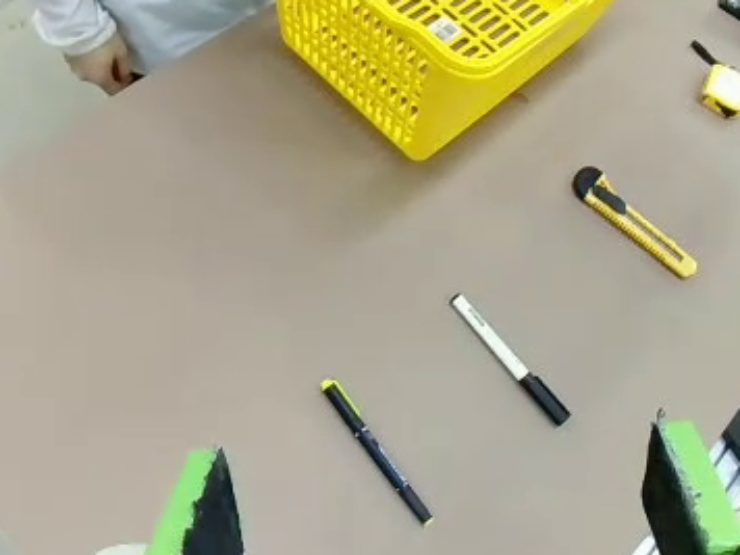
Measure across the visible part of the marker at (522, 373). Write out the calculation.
Physical span ≈ 13.7 cm
Edges: (454, 295), (564, 420)
Apparent span = √((564 - 454)² + (420 - 295)²) = 167 px
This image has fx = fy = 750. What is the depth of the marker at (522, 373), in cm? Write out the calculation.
Depth = focal length · physical span / apparent span = 750 · 13.7 / 167 = 61.5 cm
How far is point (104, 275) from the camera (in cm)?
57.9
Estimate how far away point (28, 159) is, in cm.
61.1
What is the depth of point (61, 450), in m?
0.510
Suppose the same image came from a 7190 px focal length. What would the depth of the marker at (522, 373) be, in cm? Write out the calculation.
Depth = focal length · physical span / apparent span = 7190 · 13.7 / 167 = 589.8 cm
